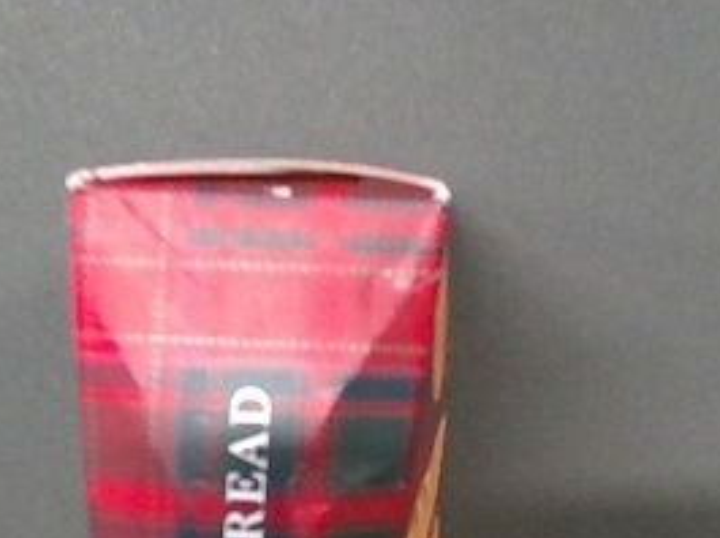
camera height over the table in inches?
8.5 inches

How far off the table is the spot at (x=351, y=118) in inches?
0.0 inches

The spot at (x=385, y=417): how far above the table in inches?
4.3 inches

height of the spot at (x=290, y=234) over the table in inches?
4.2 inches

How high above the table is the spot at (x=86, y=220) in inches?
4.2 inches

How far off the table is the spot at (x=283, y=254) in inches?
4.2 inches

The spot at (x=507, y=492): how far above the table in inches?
0.0 inches

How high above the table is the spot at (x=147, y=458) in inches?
4.4 inches

